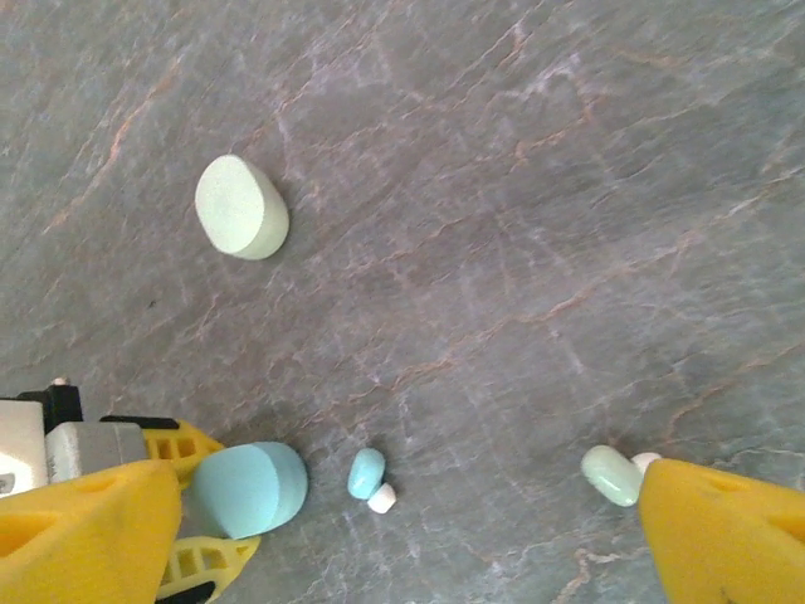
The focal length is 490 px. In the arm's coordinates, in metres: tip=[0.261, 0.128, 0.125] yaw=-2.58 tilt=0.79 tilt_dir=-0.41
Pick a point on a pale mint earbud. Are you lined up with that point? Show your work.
Pale mint earbud: at (609, 476)
Spot straight below the gripper: (551, 433)
Error right in the image ≈ 0.022 m
Error up in the image ≈ -0.012 m
Image right, in the arm's axes = (cos(yaw), sin(yaw)) = (cos(-2.58), sin(-2.58)) = (-0.846, -0.533)
Image up, in the arm's axes = (-sin(yaw), cos(yaw)) = (0.533, -0.846)
Move = error right * image right + error up * image up = 0.022 * (-0.846, -0.533) + (-0.012) * (0.533, -0.846) = (-0.025, -0.002) m
New position = tip + move = (0.261, 0.128) + (-0.025, -0.002) = (0.236, 0.126) m
Distance to move = sqrt((-0.025)^2 + (-0.002)^2) = 0.025 m
Lined up (within 0.02 m)? 0.025 >= 0.02, so no
